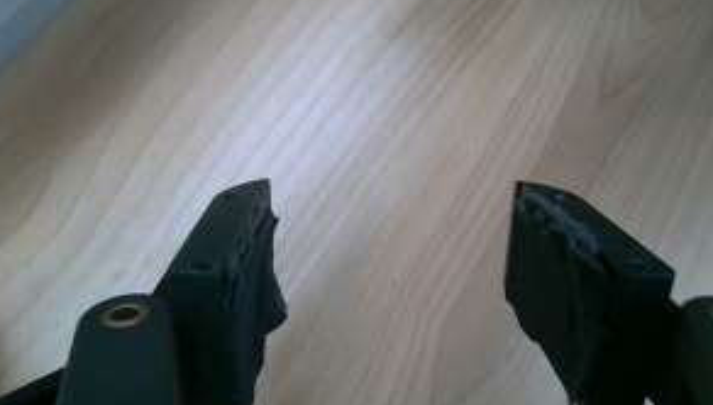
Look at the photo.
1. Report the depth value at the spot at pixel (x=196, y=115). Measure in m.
About 0.168 meters.
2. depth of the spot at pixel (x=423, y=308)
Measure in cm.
About 15.7 centimeters.
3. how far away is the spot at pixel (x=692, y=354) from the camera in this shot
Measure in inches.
About 2.6 inches.
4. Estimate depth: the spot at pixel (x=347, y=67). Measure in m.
About 0.184 meters.
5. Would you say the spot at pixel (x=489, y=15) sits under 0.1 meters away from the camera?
No.
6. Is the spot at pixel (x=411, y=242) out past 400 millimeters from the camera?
No.
